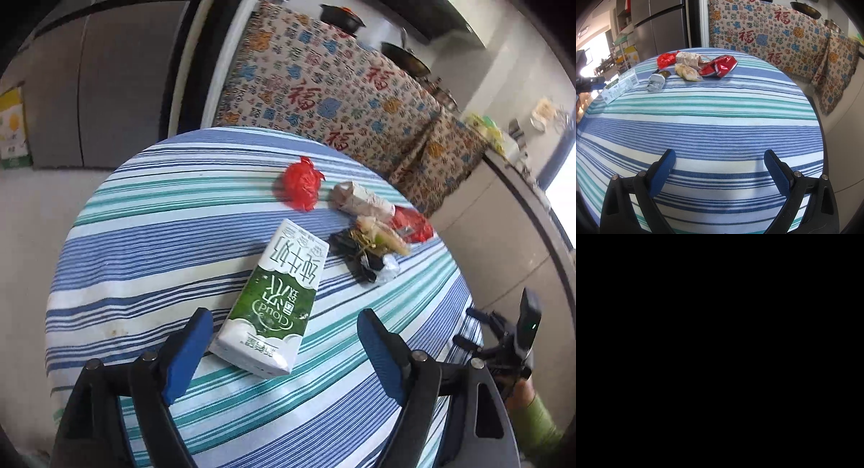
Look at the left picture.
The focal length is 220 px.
How far away from the viewer does the red plastic bag at pixel (300,182) sit?
1) 0.252m
2) 0.149m
-> 1
Between the paper wrapper at pixel (362,198) and point (373,380), which is nearer the lens?
1) point (373,380)
2) the paper wrapper at pixel (362,198)
-> 1
How much distance separates the camera from point (195,135)?
1) 1.411m
2) 0.298m
3) 3.071m
4) 0.649m
-> 2
How much further from the camera does point (166,74) appear to be than point (184,213)?
1) 0.461m
2) 0.257m
-> 2
What's the camera's distance to the striped round table at pixel (143,252)?
1) 0.083m
2) 0.161m
-> 2
What's the camera-distance offset of point (274,239) beyond point (235,391)?
1) 0.094m
2) 0.049m
-> 2
